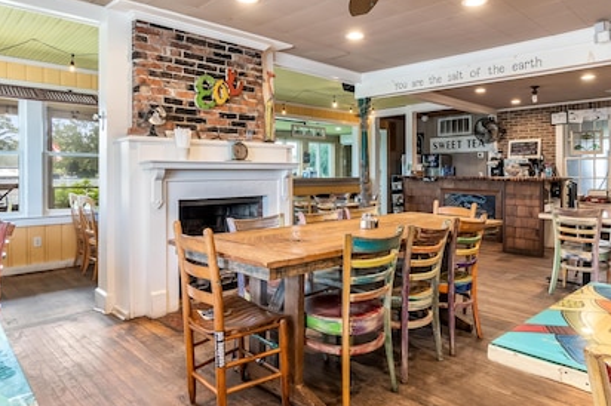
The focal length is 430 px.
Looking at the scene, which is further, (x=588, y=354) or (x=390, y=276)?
(x=390, y=276)

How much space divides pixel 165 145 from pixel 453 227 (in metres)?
2.54

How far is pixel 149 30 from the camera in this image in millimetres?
3801

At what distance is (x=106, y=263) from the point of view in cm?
394

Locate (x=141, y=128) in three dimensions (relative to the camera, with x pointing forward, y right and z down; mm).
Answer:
(3818, -1426, -664)

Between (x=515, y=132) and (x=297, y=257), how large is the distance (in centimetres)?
807

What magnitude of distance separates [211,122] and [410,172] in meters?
5.79

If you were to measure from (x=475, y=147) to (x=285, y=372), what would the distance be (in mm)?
8541

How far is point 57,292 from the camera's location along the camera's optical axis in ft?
15.3

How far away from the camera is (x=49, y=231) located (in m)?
5.70

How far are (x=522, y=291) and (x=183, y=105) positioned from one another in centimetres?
391

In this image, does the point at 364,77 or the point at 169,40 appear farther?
the point at 364,77

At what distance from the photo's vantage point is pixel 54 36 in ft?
14.9

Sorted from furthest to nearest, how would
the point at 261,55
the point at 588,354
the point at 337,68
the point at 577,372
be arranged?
the point at 337,68 → the point at 261,55 → the point at 577,372 → the point at 588,354

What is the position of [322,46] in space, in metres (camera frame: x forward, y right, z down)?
(4.77, 0.20, -1.77)

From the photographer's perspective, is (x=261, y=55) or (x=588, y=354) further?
(x=261, y=55)

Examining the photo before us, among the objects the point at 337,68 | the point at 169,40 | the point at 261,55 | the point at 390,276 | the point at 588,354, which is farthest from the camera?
the point at 337,68

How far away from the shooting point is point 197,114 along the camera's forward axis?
13.6 ft

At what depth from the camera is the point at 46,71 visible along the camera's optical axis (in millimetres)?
5612

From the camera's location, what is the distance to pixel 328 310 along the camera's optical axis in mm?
2413

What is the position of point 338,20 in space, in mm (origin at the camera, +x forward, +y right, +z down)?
(3876, 313, -1694)

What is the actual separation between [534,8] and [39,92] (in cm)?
555

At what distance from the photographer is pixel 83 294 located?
4.60 metres
